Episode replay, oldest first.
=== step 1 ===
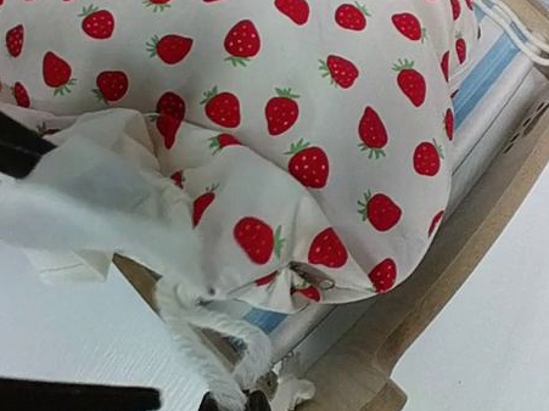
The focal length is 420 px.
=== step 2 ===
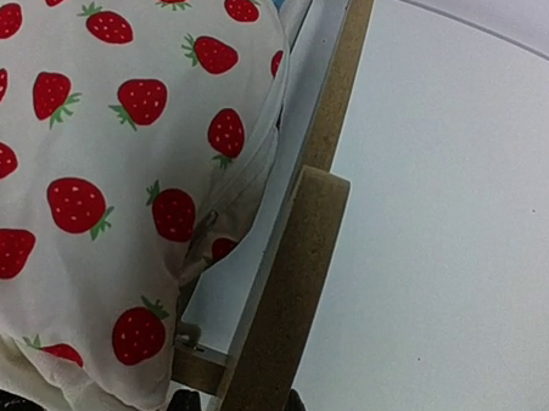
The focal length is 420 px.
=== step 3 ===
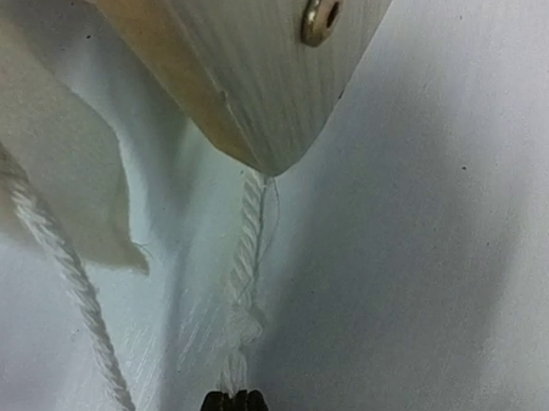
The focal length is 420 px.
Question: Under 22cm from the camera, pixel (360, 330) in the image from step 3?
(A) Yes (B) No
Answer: A

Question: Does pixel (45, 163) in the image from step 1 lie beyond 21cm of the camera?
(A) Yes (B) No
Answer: B

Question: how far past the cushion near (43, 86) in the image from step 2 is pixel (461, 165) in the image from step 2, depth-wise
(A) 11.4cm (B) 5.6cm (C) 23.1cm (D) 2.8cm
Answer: C

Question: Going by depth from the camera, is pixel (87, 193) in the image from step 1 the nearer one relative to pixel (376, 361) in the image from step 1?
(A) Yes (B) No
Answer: A

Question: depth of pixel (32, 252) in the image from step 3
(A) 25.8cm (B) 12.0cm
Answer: B

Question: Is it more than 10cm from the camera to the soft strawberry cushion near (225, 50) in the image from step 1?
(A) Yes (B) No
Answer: A

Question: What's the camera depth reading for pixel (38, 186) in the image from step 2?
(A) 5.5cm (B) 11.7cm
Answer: B

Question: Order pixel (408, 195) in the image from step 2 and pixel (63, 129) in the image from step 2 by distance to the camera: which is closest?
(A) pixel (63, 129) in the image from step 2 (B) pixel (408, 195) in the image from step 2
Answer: A

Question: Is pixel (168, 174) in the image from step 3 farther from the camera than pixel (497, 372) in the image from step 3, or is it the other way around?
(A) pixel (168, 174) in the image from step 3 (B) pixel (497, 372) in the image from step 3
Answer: A

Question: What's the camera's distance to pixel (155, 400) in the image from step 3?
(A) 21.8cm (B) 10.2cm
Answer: B

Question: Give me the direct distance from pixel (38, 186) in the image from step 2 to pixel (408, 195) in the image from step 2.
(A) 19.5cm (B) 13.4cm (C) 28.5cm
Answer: C

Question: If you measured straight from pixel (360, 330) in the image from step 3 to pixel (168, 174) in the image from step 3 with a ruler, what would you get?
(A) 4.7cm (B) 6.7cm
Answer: B

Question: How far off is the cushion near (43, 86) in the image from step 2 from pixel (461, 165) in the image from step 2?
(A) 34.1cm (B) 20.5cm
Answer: A

